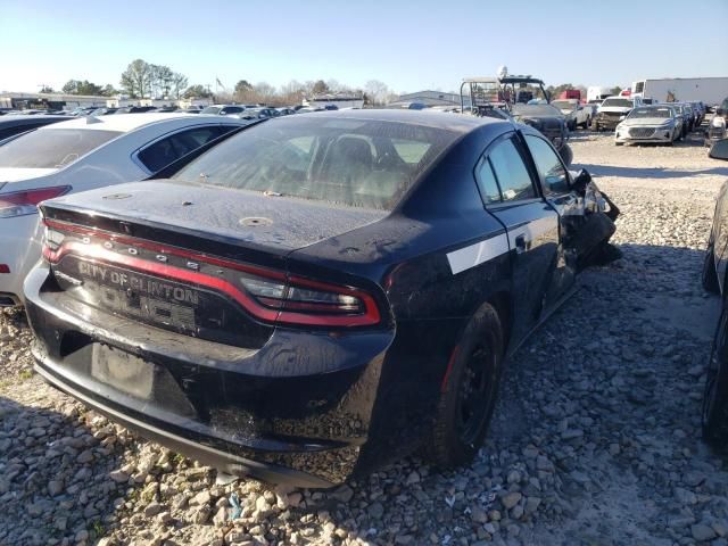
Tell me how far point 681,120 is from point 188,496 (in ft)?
87.1

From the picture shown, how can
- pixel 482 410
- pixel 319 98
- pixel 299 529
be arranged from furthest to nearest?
pixel 319 98, pixel 482 410, pixel 299 529

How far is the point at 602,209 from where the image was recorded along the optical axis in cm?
536

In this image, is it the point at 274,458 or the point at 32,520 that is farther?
the point at 32,520

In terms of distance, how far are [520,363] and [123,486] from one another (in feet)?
8.07

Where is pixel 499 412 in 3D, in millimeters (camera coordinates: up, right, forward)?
(-776, 757, 3205)

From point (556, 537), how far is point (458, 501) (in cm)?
41

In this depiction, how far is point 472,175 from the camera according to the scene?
2.72 m

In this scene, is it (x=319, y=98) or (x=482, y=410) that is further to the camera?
(x=319, y=98)

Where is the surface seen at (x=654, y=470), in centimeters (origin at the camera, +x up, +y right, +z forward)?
(-94, 138, 273)

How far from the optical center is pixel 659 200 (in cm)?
976

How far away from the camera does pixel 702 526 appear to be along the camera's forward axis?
2.34 m

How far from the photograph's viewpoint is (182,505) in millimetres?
2412

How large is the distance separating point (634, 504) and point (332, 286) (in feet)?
5.64

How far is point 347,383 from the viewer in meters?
1.88

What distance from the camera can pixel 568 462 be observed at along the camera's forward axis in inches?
110

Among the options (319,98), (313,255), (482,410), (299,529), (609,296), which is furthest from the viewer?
(319,98)

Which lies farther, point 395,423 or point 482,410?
point 482,410

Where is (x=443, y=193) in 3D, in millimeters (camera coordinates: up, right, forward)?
(346, 346, 2516)

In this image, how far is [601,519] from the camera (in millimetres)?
2416

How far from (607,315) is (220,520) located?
3.50 meters

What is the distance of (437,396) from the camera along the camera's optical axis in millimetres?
2250

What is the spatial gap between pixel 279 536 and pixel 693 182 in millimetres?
13208
